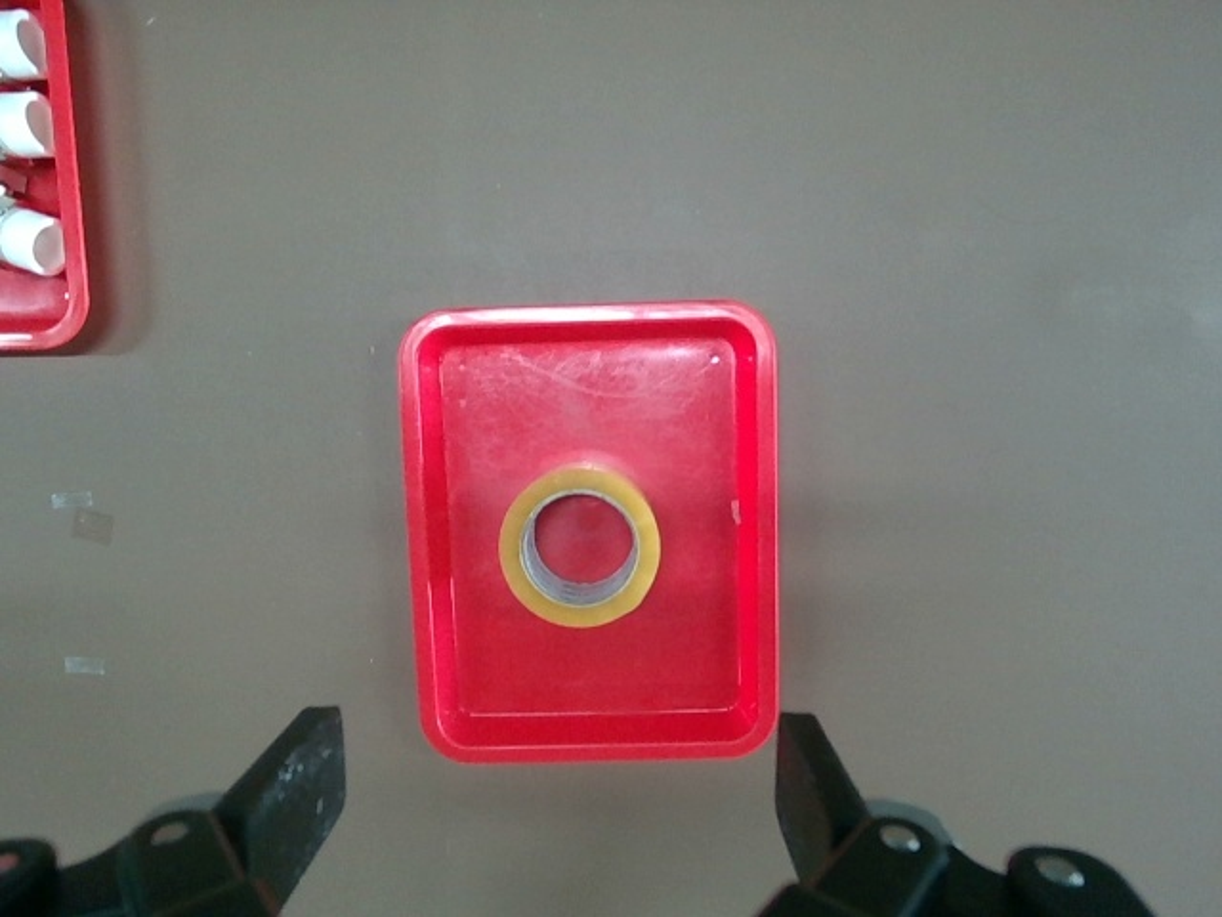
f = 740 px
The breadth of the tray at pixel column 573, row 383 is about 26.7 cm.
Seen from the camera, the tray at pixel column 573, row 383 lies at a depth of 54.8 cm.
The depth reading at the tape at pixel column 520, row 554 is 51.1 cm.
